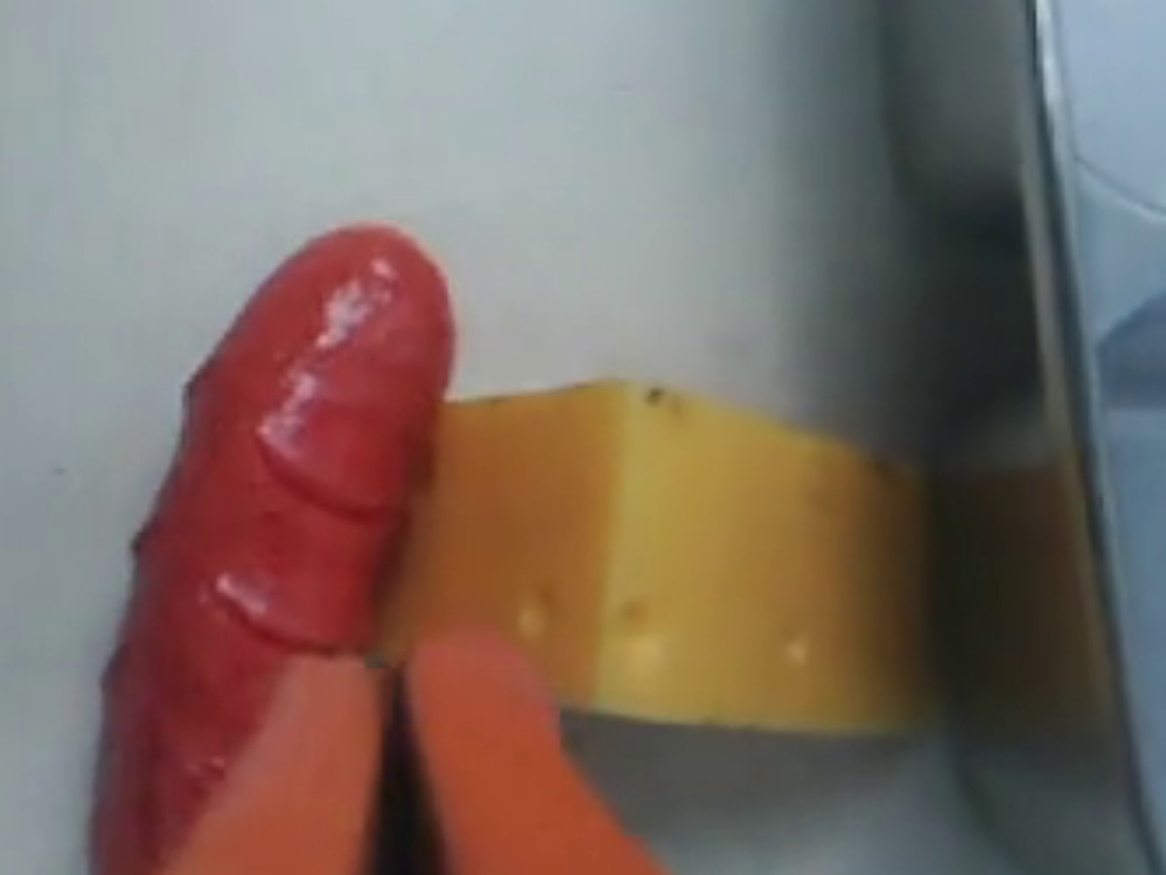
In the camera's image, would moving the yellow cheese straight to the left head it toward the red sausage? Answer: yes
Would a coin placed midway between the red sausage and the yellow cheese be on the right of the yellow cheese in the photo? Answer: no
If a gradient fades the image to black at its top edge, which of the yellow cheese or the red sausage would be dimmed more? Answer: the red sausage
After a quarter turn clockwise of the image, which of the red sausage or the yellow cheese lies closer to the left edge? Answer: the yellow cheese
